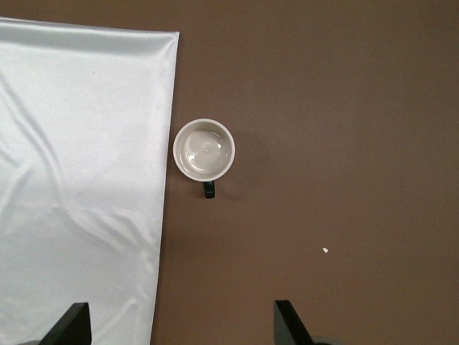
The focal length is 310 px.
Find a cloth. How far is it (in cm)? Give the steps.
Pixel: (57, 110)
Opposite edges: (33, 339), (61, 24)
Span in the image = sqrt((61 - 33)^2 + (339 - 24)^2) = 316 px
Physical span ≈ 60.4 cm
Depth = focal length * physical span / span in the image = 310 * 60.4 / 316 = 59.3 cm
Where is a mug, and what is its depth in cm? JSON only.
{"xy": [204, 147], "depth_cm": 55.4}
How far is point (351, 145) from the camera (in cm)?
54.1
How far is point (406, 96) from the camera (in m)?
0.53
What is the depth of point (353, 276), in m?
0.56
